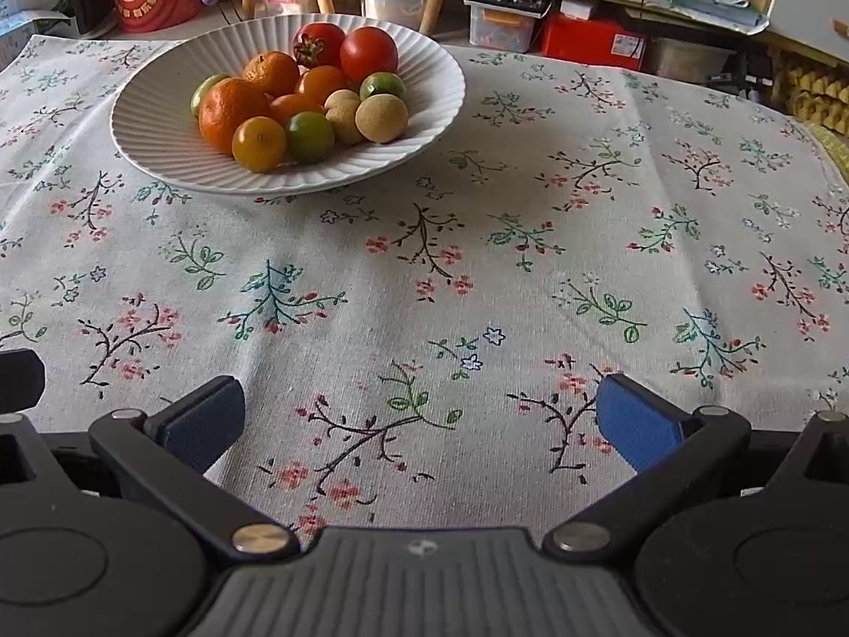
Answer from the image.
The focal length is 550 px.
[request] Quick check: width of the small tan round fruit at <381, 117> in mm?
[reply] About 26 mm.
